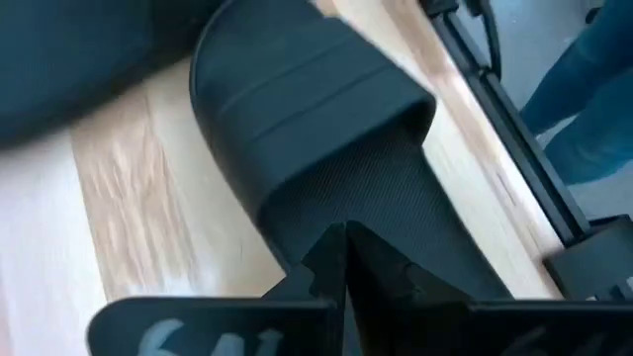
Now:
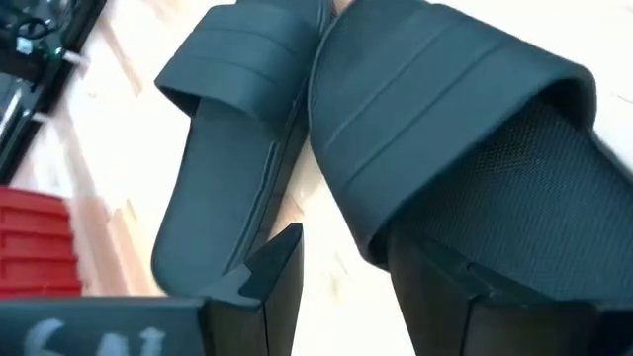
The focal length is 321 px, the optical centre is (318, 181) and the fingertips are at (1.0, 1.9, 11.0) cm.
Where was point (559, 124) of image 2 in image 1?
[403, 136]
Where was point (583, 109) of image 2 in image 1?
[422, 128]
